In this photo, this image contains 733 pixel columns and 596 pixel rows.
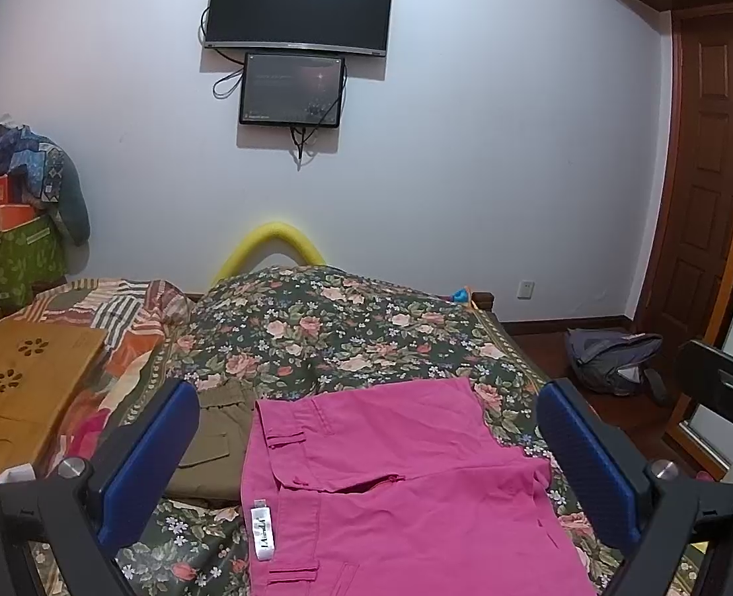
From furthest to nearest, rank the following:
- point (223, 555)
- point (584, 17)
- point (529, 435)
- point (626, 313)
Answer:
point (626, 313), point (584, 17), point (529, 435), point (223, 555)

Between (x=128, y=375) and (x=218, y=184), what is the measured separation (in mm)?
1059

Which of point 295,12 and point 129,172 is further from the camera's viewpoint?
point 129,172

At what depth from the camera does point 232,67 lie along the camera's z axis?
4.497ft

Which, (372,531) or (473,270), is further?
(473,270)

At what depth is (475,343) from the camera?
76.0 cm

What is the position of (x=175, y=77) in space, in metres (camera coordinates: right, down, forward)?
(-0.778, -0.873, 1.334)

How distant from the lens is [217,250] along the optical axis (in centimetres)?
164.4

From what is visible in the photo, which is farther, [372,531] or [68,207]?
[68,207]

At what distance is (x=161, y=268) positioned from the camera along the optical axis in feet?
5.315

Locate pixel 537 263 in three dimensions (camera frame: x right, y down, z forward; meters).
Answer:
(0.889, -0.168, 1.977)

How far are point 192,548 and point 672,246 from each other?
248.8 cm

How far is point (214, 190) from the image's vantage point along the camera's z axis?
1548 millimetres

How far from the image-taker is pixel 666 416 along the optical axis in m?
1.335

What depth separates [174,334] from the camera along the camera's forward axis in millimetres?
809

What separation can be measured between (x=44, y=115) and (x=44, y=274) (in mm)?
712

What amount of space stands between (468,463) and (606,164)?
201.6 centimetres

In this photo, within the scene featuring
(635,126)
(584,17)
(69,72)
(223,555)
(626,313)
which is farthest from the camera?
(626,313)

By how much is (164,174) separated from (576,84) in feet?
6.512

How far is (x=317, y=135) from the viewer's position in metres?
1.545

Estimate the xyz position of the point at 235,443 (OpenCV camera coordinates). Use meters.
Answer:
(-0.161, 0.182, 0.464)

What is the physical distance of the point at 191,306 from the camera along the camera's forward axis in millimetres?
1059

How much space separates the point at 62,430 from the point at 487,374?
0.745m
